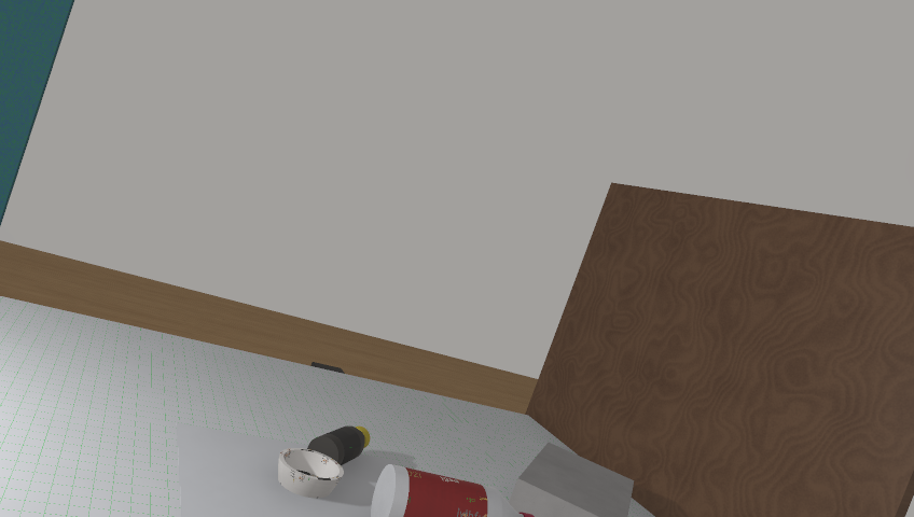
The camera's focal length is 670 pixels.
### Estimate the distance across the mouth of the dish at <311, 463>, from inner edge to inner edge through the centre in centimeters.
6.4

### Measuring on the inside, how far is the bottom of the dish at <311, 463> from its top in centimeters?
2.2

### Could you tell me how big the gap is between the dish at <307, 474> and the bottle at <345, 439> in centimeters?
0.5

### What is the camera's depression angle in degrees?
3

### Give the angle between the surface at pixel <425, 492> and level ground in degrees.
43

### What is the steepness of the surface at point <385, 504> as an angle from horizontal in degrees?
90

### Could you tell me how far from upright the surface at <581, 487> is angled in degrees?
90

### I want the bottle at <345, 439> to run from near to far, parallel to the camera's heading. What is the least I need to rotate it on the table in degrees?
17

